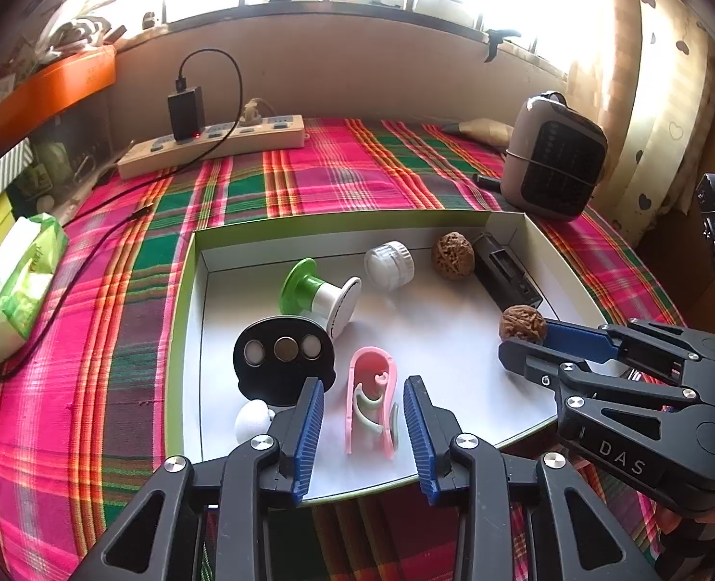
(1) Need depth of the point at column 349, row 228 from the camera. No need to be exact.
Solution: Around 19 cm.
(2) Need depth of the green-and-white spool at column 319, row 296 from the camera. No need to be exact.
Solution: Around 14 cm.
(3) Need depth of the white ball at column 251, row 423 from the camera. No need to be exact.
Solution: Around 10 cm.
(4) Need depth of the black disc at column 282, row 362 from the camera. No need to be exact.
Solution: Around 12 cm.
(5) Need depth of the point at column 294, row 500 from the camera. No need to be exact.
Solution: Around 6 cm.
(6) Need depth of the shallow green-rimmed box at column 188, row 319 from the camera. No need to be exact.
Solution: Around 13 cm.
